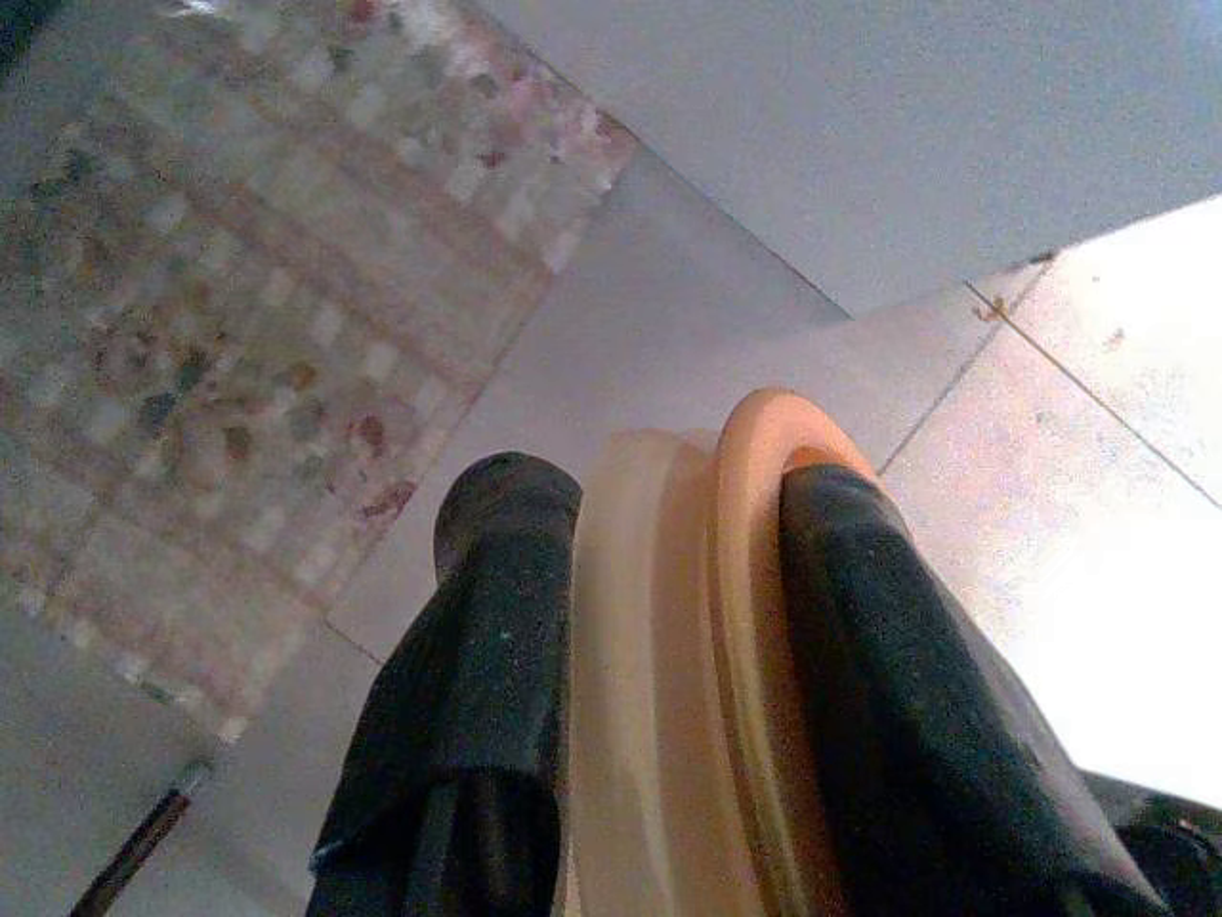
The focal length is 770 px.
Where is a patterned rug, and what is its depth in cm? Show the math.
Position in the image: (277, 258)
Opposite edges: (43, 178), (441, 441)
Span in the image = √((441 - 43)² + (441 - 178)²) = 477 px
Real span ≈ 39.4 cm
Depth = focal length · real span / span in the image = 770 · 39.4 / 477 = 63.6 cm
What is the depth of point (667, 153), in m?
0.633
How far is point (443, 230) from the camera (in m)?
0.650
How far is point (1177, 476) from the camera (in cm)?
69.8
